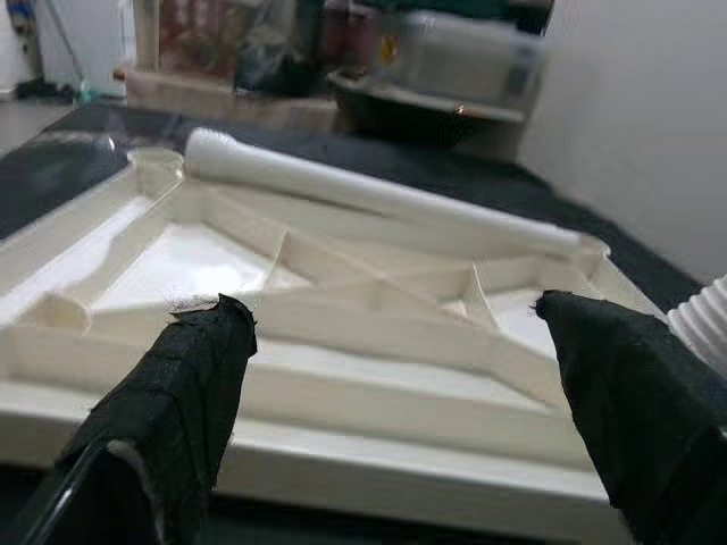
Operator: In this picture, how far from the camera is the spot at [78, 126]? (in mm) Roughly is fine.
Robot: 571 millimetres
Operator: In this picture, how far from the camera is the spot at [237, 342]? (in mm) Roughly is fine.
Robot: 92 millimetres
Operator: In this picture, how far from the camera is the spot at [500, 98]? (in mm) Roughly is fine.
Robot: 936 millimetres
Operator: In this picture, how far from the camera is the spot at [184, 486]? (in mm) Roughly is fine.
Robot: 70 millimetres
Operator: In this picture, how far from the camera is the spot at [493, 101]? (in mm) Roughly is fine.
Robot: 935 millimetres
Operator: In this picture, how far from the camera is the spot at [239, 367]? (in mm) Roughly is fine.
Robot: 92 millimetres
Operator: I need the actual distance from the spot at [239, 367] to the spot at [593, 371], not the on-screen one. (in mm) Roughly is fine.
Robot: 68 millimetres
